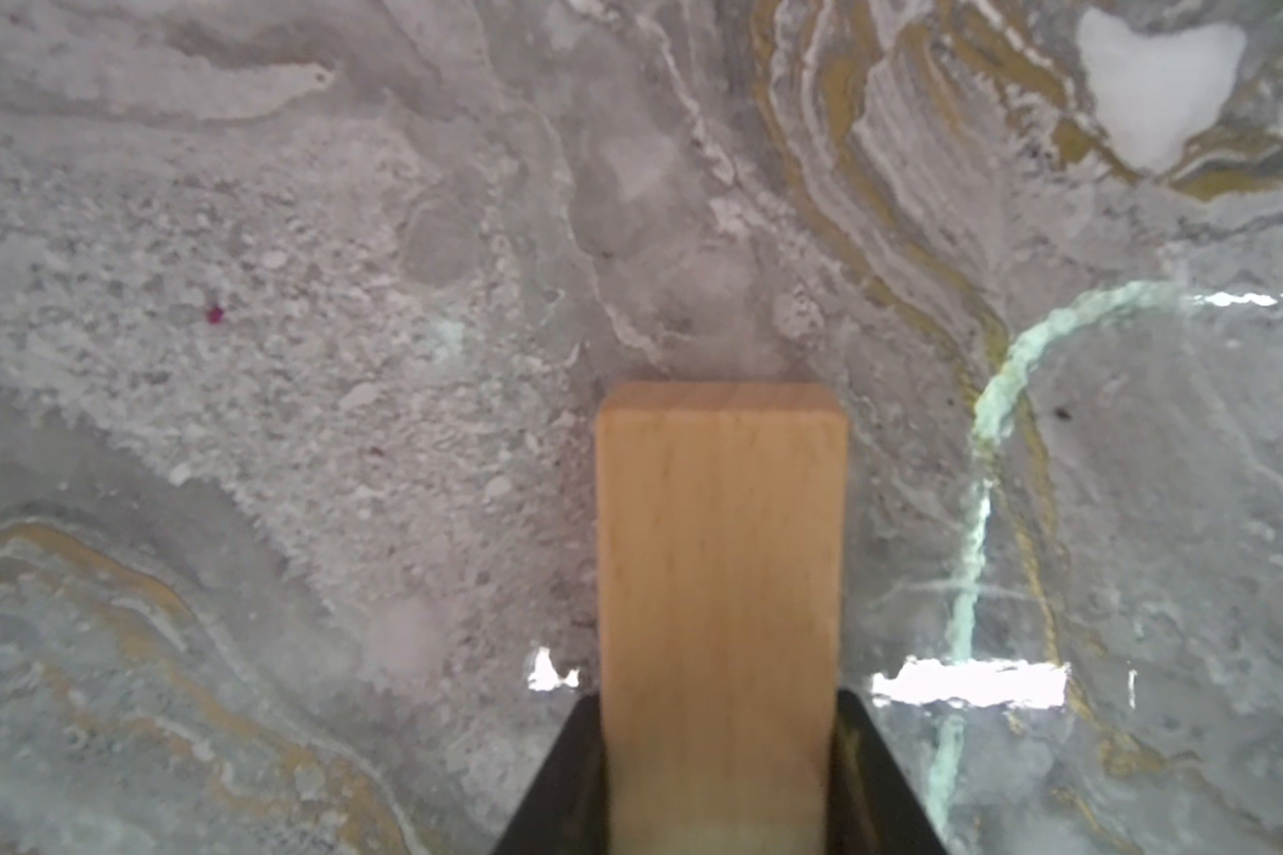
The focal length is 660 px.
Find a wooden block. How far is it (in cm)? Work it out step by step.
Pixel: (716, 458)
Edge pixels: (601, 666), (836, 666)
Size in the image = 836 - 601 = 235 px
Physical size ~ 2.8 cm
Distance = focal length * physical size / size in the image = 660 * 2.8 / 235 = 7.9 cm
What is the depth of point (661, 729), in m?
0.081
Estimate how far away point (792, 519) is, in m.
0.077
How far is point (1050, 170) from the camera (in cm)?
8.6
